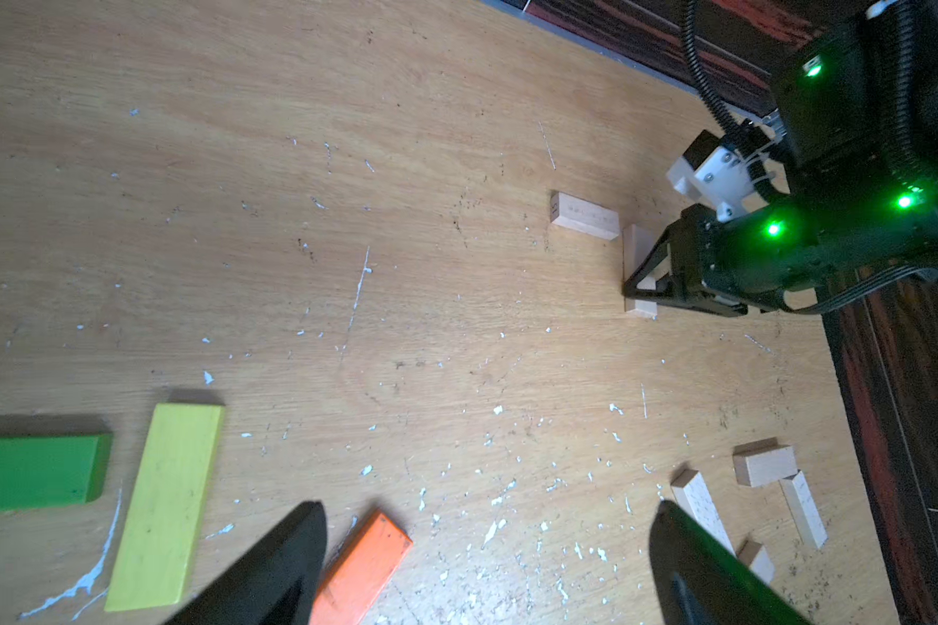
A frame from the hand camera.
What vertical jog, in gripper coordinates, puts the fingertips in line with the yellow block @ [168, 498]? It's 6.9 cm down.
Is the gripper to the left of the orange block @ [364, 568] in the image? no
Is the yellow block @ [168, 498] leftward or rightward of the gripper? Left, as far as I can tell.
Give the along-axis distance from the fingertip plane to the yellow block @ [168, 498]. Close to 6.0 cm.
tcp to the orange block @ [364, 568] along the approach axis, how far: Looks like 6.2 cm.
